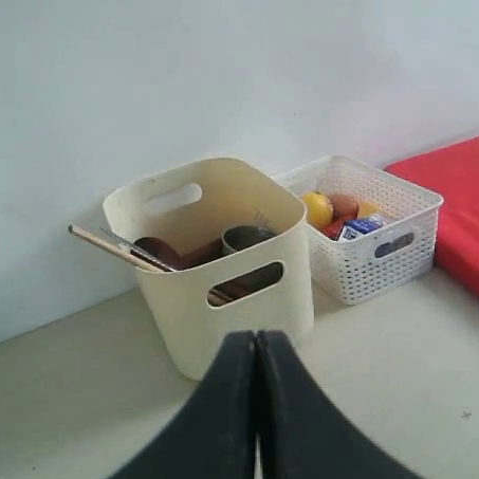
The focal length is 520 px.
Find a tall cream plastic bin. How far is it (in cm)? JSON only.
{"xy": [238, 195], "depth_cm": 65.7}
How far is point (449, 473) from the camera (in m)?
0.39
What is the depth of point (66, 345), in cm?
60.8
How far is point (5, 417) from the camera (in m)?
0.52
